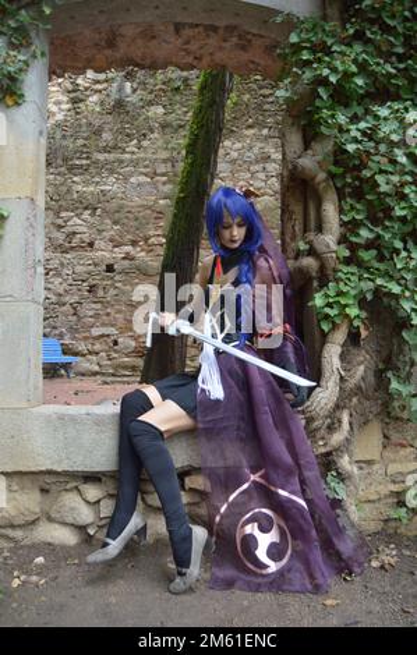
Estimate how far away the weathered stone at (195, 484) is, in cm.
252.5
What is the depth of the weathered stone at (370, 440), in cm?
278.9
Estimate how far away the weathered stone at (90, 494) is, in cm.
250.6
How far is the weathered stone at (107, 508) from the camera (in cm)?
250.6
